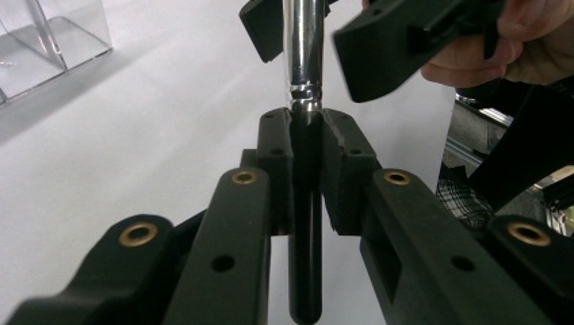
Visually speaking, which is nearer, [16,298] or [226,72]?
[16,298]

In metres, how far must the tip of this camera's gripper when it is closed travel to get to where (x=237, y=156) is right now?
0.112

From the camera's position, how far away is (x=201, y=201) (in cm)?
18.5

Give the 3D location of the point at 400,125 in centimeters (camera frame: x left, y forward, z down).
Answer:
(-10.9, 28.2, -3.6)

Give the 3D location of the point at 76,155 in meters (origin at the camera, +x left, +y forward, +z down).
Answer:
(0.131, 0.181, -0.005)

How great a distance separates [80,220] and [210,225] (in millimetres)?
140

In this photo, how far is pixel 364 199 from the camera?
0.084m

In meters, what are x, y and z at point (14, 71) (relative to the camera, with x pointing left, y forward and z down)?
(0.170, 0.182, -0.057)

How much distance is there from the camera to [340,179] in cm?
8.5

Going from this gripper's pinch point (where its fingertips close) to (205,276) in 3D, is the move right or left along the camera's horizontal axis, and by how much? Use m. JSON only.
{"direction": "left", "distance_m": 0.019}

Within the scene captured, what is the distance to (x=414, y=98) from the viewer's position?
1.036ft

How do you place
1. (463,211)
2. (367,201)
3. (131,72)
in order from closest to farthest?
(367,201) < (131,72) < (463,211)

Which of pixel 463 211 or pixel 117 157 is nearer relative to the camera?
pixel 117 157

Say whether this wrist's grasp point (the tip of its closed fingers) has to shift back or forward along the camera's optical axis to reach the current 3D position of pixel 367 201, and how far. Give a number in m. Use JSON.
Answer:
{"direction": "back", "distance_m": 0.025}

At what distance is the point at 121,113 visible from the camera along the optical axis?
207 mm

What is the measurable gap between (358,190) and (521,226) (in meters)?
0.038

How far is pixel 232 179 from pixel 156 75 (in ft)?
0.648

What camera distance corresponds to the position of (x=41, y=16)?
178 millimetres

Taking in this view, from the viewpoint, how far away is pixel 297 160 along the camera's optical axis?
9.9 centimetres

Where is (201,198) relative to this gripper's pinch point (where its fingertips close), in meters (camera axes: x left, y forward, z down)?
(0.059, 0.079, 0.027)

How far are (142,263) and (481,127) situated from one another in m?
1.824

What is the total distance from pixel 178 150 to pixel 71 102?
8.2 centimetres

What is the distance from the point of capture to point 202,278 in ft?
0.165

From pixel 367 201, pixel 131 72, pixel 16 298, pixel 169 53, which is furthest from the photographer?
pixel 169 53

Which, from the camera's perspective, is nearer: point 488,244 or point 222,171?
point 488,244

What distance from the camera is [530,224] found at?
0.065 m

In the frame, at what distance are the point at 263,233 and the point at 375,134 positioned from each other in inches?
8.84
